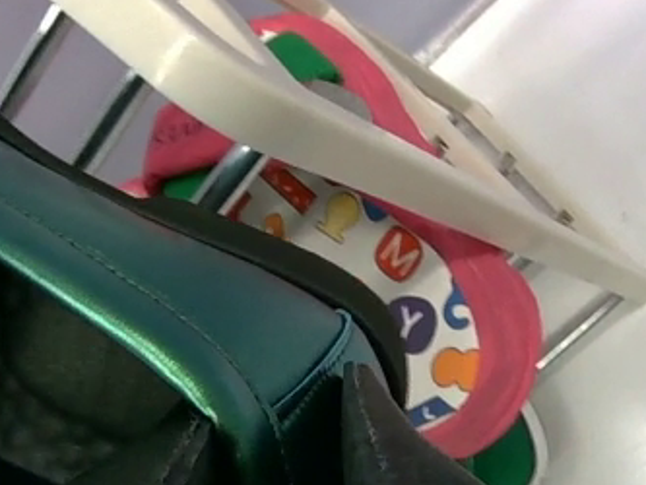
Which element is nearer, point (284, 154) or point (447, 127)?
point (284, 154)

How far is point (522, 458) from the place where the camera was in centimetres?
43.7

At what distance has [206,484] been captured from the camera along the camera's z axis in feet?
0.34

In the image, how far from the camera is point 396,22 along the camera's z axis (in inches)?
22.74

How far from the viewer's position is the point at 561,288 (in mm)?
507

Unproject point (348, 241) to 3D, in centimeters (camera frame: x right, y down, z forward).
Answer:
(1.1, 0.0, 33.8)

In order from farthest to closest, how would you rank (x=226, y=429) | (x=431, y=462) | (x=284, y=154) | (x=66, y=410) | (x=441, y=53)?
(x=441, y=53) > (x=284, y=154) > (x=66, y=410) > (x=226, y=429) > (x=431, y=462)

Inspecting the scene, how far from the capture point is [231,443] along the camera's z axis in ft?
0.37

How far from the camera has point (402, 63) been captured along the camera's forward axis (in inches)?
17.05

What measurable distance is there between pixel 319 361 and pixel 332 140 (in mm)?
92

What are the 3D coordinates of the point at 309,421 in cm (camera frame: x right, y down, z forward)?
(-0.2, 3.0, 12.7)

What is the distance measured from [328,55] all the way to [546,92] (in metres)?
0.24

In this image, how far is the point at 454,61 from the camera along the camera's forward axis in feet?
1.97

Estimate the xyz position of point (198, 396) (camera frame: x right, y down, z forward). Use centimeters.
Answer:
(-1.9, 2.3, 11.5)

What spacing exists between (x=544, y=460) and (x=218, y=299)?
364mm

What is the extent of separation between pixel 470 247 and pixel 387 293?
39mm

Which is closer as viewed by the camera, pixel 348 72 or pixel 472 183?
pixel 472 183

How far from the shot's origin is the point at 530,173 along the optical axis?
0.51 m

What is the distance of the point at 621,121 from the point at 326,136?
358 mm

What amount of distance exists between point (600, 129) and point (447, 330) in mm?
280

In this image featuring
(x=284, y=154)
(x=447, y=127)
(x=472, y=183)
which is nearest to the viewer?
(x=284, y=154)

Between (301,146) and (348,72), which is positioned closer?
(301,146)

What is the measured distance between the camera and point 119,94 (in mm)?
247
